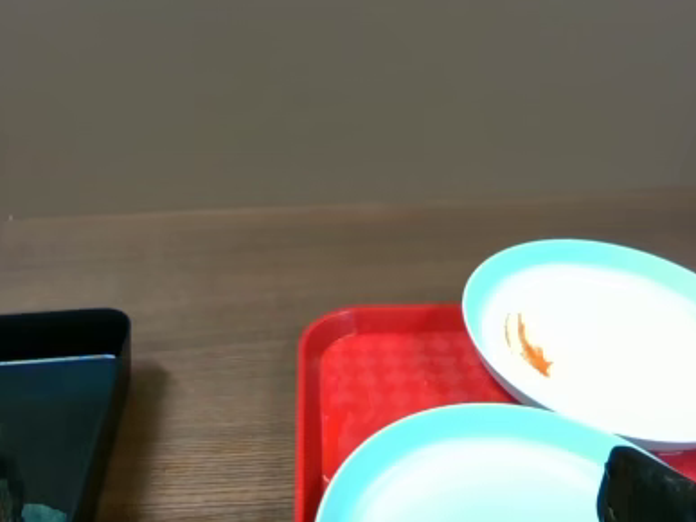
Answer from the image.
How far off is the surface at (184, 117) from whoever took this picture? Use centimetres.

56.0

Say which is nearer to the lens: the surface at (396, 447) or the surface at (513, 283).

surface at (396, 447)

The surface at (322, 198) closer than the surface at (227, 488)?

no

Need depth of the surface at (660, 134) from the camera. Use centimetres.

63.8

Is the surface at (405, 128) less than 30 cm out from the lens?

no

